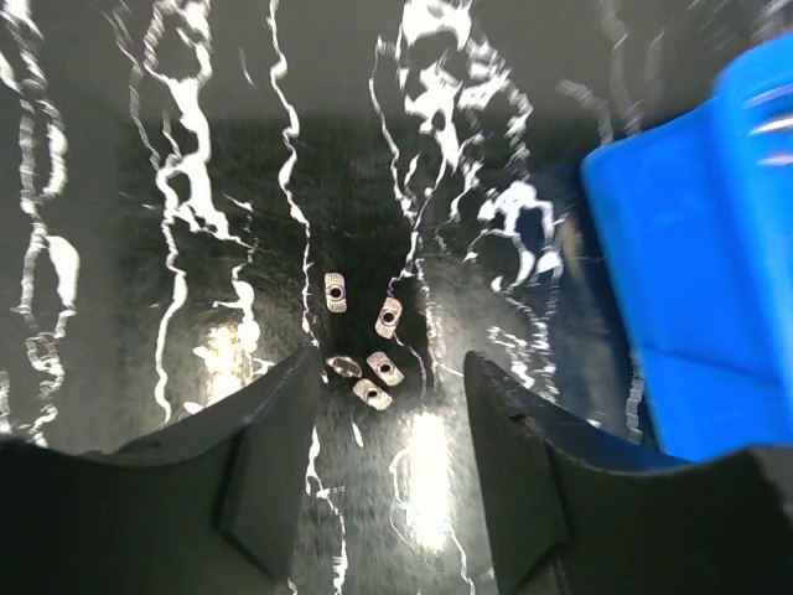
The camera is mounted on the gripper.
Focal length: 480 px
I need to know whether the blue tray at x=689, y=197 is less than 24 centimetres from the hand's fingertips.
=> Yep.
